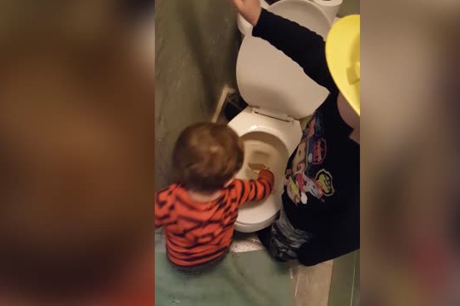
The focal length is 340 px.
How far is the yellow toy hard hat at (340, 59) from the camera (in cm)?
55.8
